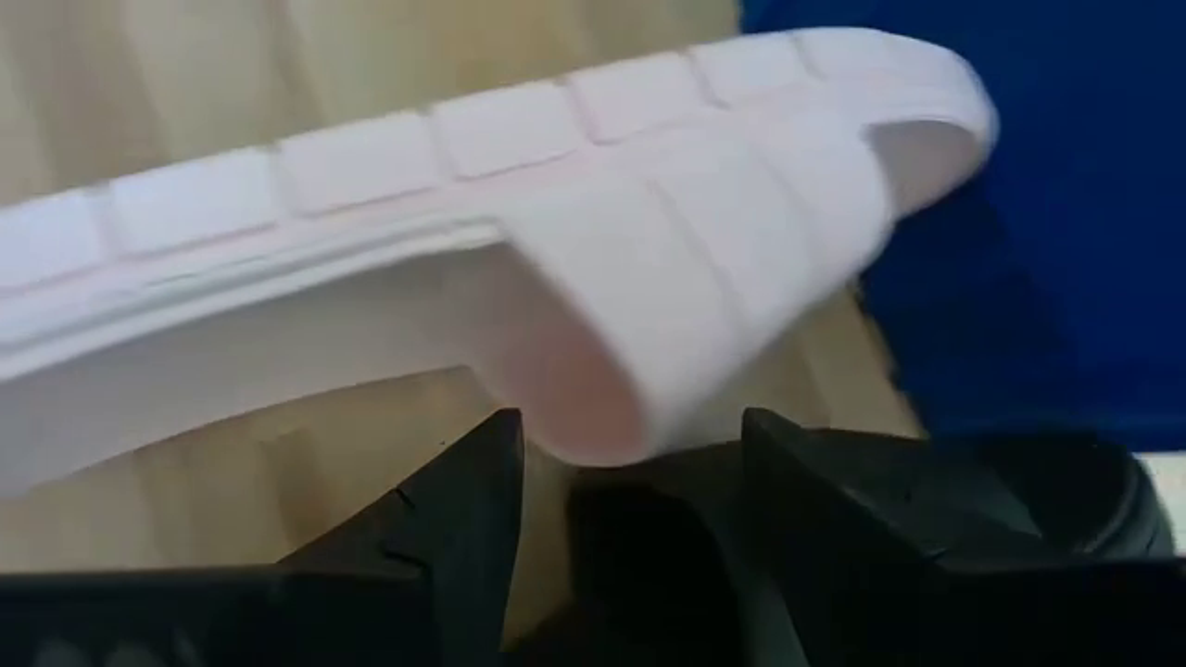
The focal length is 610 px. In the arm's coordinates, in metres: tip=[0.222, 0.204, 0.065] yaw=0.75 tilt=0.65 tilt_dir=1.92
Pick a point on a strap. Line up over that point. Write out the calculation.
Strap: pixel (612, 317)
Where the gripper would land: (647, 433)
Error right in the image ≈ -0.011 m
Error up in the image ≈ 0.018 m
Image right, in the arm's axes = (cos(yaw), sin(yaw)) = (cos(0.75), sin(0.75)) = (0.732, 0.682)
Image up, in the arm's axes = (-sin(yaw), cos(yaw)) = (-0.682, 0.732)
Move = error right * image right + error up * image up = -0.011 * (0.732, 0.682) + 0.018 * (-0.682, 0.732) = (-0.020, 0.006) m
Goal = tip + move = (0.222, 0.204) + (-0.020, 0.006) = (0.202, 0.210) m
Distance to move = sqrt((-0.020)^2 + 0.006^2) = 0.021 m
Lined up before the move (within 0.02 m)? 0.021 >= 0.02, so no
